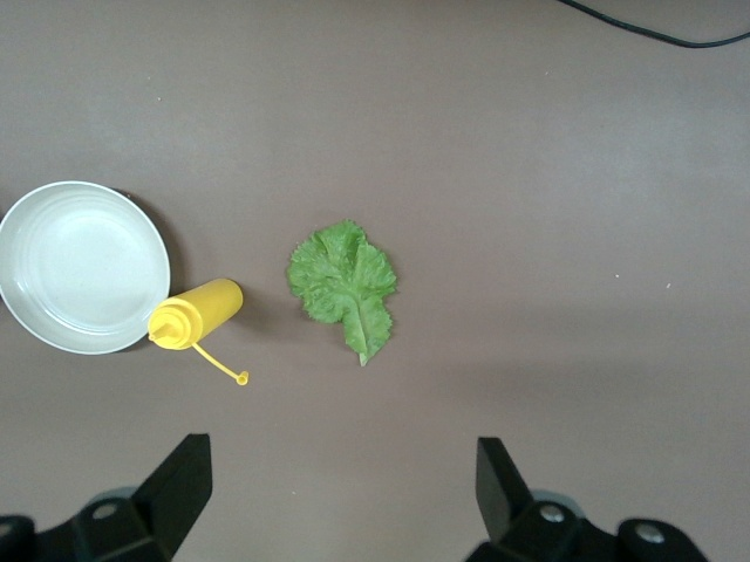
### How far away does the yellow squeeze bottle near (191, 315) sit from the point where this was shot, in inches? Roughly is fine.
16in

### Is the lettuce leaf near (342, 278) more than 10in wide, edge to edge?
Nope

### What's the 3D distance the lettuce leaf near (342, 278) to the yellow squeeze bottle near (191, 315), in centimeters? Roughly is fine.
18cm

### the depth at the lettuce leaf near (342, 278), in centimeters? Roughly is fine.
52cm

